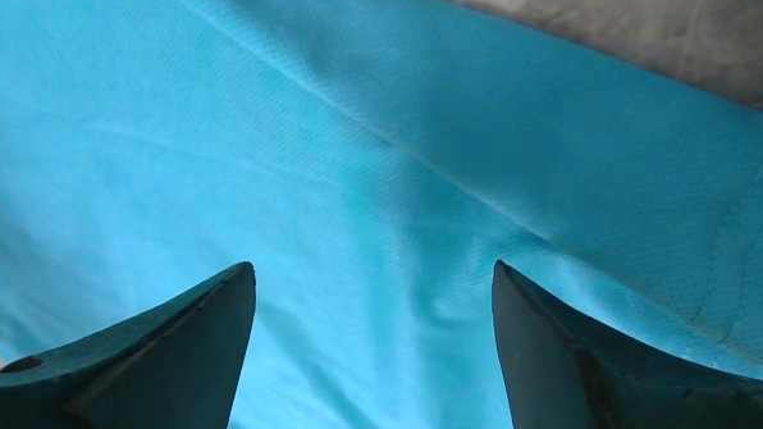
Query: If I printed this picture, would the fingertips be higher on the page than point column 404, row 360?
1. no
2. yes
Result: 2
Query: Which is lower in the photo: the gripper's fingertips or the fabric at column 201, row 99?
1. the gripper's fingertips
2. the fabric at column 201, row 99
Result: 1
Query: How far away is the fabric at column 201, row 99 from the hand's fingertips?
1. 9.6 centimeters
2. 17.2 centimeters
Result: 1
